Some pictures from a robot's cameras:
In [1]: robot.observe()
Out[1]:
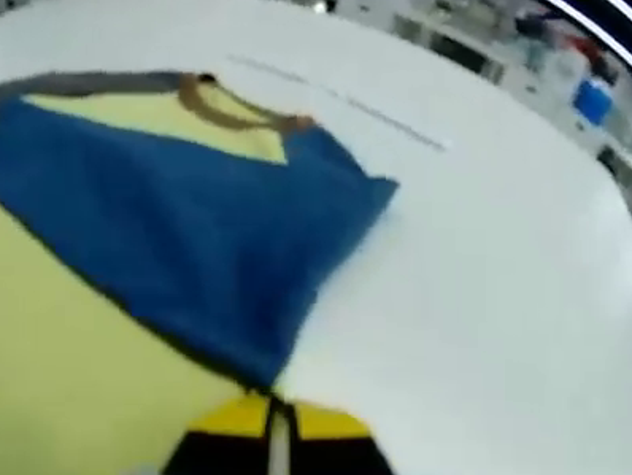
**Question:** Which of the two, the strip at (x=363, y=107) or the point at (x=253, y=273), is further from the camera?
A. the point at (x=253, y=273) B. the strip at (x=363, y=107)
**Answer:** B. the strip at (x=363, y=107)

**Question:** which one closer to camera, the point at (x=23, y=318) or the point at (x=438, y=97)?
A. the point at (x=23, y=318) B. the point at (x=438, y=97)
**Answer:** A. the point at (x=23, y=318)

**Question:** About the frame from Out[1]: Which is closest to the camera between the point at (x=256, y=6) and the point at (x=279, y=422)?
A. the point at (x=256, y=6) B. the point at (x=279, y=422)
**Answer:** B. the point at (x=279, y=422)

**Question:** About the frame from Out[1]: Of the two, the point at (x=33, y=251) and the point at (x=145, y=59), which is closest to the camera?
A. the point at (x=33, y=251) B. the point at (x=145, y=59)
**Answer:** A. the point at (x=33, y=251)

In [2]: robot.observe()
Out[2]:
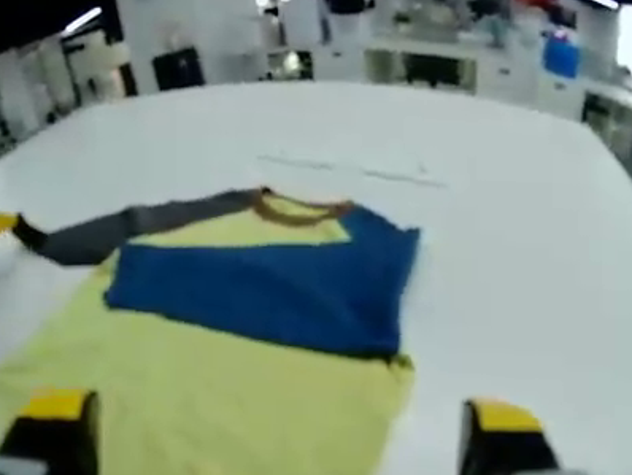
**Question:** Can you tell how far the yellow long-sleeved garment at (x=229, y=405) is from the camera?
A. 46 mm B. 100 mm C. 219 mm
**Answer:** C. 219 mm

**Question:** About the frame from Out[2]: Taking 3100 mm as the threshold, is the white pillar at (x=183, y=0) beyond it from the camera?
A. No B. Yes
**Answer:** A. No

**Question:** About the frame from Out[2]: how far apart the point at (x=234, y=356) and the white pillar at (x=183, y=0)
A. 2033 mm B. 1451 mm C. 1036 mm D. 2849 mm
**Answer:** D. 2849 mm

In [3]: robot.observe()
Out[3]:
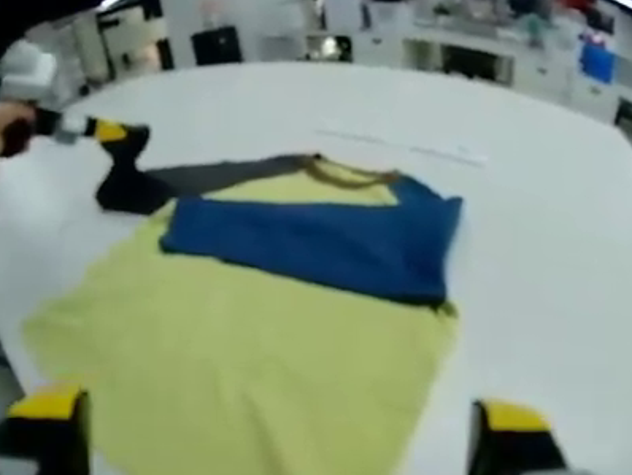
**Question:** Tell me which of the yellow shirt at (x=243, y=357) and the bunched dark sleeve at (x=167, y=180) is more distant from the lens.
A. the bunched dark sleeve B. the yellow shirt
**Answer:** A. the bunched dark sleeve

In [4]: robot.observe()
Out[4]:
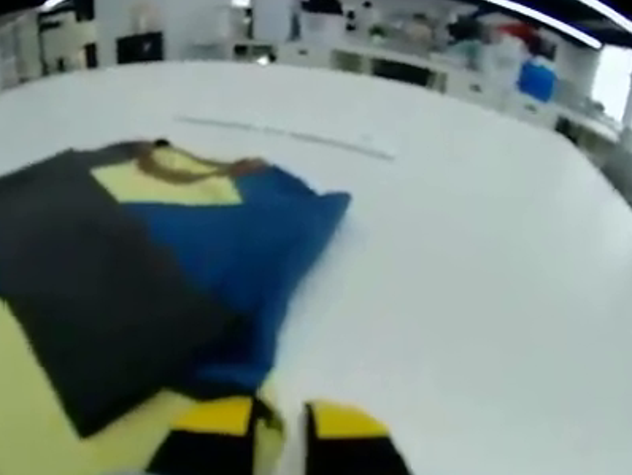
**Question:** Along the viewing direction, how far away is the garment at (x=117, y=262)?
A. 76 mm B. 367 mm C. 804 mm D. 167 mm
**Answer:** D. 167 mm

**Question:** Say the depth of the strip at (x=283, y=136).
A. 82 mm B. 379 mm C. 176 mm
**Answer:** B. 379 mm

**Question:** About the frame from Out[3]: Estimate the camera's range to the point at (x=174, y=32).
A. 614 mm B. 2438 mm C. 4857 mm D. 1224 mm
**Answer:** B. 2438 mm

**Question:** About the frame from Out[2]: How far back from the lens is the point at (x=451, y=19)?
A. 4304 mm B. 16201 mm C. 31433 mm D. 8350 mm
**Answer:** A. 4304 mm

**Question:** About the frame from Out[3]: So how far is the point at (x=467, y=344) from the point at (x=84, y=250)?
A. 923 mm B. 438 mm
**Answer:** B. 438 mm

